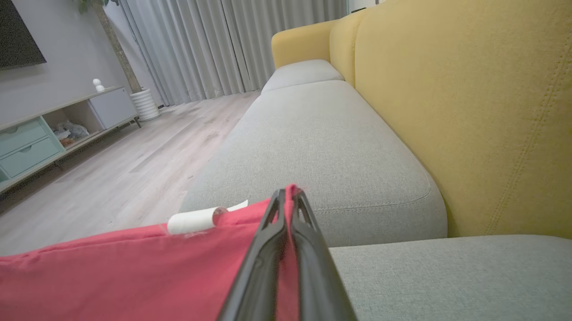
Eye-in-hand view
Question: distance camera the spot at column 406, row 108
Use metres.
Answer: From the lens, the spot at column 406, row 108 is about 0.574m away.

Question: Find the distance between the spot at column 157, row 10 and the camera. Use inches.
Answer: The camera sees the spot at column 157, row 10 at a depth of 111.9in.

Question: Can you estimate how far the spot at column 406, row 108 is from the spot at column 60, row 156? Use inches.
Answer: The spot at column 406, row 108 lies at a distance from the spot at column 60, row 156 of about 96.3in.

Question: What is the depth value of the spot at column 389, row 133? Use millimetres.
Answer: The spot at column 389, row 133 appears at a camera distance of 578mm.

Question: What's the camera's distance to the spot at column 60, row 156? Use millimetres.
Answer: In this image, the depth of the spot at column 60, row 156 is roughly 1719mm.

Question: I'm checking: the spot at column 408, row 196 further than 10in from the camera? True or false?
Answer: true

